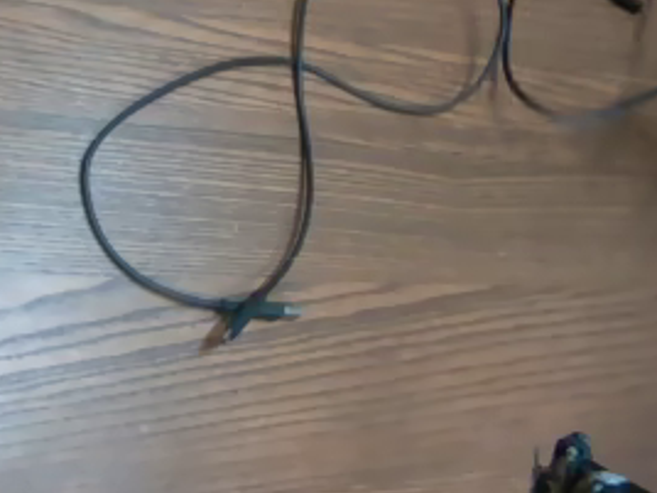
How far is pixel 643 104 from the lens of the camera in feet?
2.205

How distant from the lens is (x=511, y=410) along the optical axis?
54.9 cm

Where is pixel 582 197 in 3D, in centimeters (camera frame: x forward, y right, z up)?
(61.9, 17.6, 3.6)

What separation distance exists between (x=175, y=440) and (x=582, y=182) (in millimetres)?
358

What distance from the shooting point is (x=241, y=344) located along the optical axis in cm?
45.9

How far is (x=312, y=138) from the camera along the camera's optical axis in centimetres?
51.0

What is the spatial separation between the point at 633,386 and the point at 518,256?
12.4 centimetres

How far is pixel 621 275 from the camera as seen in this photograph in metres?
0.622

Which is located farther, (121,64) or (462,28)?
(462,28)

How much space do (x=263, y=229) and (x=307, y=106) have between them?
0.089m

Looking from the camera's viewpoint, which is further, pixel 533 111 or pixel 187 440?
pixel 533 111

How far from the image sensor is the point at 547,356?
57.3 cm

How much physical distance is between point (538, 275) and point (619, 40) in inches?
8.67

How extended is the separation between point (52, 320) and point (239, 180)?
0.141m

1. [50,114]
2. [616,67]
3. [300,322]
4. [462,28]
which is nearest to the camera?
[50,114]

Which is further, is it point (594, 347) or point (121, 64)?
point (594, 347)

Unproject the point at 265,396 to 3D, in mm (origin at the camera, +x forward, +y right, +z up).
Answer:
(461, -37, -85)

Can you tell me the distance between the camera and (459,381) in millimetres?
532

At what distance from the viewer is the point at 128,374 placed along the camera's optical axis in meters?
0.421

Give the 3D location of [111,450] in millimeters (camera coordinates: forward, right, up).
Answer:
(409, -114, -107)

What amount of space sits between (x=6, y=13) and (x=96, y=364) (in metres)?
0.204

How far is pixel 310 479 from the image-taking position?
466 mm

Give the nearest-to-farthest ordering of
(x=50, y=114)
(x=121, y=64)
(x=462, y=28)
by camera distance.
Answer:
1. (x=50, y=114)
2. (x=121, y=64)
3. (x=462, y=28)
